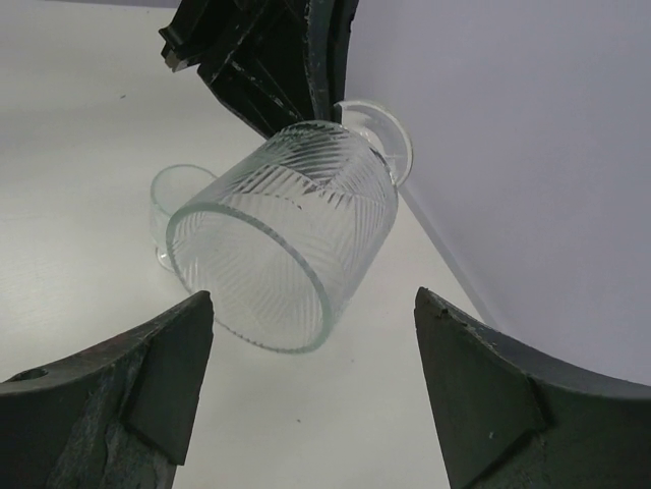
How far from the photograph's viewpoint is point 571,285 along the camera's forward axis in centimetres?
49.2

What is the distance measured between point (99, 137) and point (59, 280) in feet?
0.656

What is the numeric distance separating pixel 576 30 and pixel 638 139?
13.5 centimetres

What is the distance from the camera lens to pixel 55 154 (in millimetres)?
462

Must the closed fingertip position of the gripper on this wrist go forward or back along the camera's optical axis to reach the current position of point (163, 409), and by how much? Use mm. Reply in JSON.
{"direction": "back", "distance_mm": 49}

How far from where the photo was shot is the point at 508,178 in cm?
52.6

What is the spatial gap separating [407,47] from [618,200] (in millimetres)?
366

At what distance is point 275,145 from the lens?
16.8 centimetres

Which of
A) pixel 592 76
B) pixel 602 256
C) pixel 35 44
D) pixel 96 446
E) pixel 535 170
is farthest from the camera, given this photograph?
pixel 35 44

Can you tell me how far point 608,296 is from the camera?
1.512ft

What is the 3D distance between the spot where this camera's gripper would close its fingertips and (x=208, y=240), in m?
0.048

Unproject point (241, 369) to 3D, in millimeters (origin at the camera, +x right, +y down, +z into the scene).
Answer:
(-87, 126, 413)

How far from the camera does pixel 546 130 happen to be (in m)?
0.473

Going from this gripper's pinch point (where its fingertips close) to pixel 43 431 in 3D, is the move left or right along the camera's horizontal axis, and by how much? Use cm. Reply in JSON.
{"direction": "left", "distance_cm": 3.7}

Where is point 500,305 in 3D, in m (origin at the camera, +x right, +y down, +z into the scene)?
(0.256, 0.083, 0.579)

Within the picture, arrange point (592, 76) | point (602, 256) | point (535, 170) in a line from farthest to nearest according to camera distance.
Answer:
point (535, 170) > point (602, 256) > point (592, 76)

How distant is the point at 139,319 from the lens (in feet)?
1.321

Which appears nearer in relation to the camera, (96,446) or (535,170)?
(96,446)

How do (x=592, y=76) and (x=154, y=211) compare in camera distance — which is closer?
(x=154, y=211)

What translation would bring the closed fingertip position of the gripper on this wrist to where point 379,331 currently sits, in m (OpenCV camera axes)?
(0.071, 0.084, 0.347)

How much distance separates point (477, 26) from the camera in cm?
51.3

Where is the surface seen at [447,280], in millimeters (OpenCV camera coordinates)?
(177, 48, 580)

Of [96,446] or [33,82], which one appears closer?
[96,446]

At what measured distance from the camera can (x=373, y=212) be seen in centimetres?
16.1

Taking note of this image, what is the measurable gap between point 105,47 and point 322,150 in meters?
0.582

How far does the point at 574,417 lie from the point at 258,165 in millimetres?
125

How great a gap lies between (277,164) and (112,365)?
3.68 inches
